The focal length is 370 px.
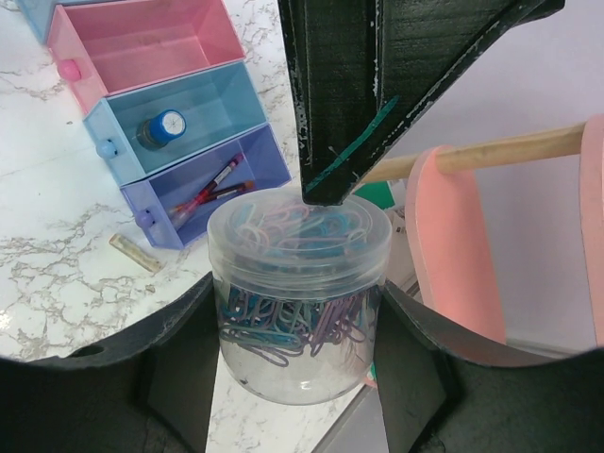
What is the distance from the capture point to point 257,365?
11.2cm

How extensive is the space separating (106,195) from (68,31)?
0.152 meters

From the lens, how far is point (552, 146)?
35.7 centimetres

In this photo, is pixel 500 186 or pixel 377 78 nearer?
pixel 377 78

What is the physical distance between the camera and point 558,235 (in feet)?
1.830

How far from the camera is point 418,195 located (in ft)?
1.372

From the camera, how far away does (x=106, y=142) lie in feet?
1.130

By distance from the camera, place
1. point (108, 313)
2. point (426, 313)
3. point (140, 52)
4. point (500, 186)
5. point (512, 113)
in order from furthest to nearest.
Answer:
1. point (500, 186)
2. point (512, 113)
3. point (140, 52)
4. point (108, 313)
5. point (426, 313)

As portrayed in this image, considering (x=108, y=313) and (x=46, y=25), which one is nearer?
(x=46, y=25)

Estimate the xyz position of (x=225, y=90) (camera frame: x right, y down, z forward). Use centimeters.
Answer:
(-9.2, -16.8, 45.2)

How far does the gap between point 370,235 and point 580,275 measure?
0.609 m

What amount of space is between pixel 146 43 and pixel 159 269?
9.98 inches

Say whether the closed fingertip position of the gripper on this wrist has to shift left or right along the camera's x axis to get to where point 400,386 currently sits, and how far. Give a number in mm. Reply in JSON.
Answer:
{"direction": "right", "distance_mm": 27}

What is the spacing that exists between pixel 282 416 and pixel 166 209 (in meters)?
0.335

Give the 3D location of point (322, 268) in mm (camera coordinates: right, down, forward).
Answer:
(6, 11, 97)

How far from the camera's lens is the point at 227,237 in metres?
0.104

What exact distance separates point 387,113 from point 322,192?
1.26 inches

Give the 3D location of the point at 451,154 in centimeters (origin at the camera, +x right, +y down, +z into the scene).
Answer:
(17.8, -8.6, 43.3)

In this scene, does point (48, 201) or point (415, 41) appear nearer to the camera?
point (415, 41)

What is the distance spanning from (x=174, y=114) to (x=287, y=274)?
0.316 metres

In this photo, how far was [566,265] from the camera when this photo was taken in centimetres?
57.0

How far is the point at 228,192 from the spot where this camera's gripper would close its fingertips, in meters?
0.333

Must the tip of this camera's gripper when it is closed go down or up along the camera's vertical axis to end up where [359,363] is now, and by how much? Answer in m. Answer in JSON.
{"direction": "down", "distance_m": 0.023}

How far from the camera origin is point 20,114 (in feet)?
1.097

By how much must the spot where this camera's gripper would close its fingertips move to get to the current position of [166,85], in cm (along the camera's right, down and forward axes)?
(-13.0, -16.1, 21.3)

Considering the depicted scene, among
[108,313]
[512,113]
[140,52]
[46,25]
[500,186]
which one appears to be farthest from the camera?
[500,186]

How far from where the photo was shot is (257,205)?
4.88 inches
